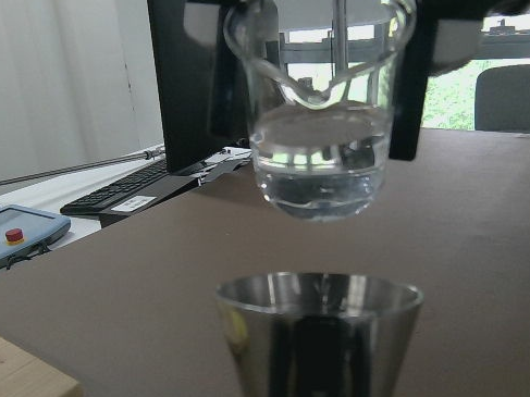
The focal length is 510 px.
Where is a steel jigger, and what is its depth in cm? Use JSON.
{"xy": [318, 357], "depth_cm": 10.4}
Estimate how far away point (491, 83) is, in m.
2.005
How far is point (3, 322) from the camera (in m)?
0.538
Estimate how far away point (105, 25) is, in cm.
225.0
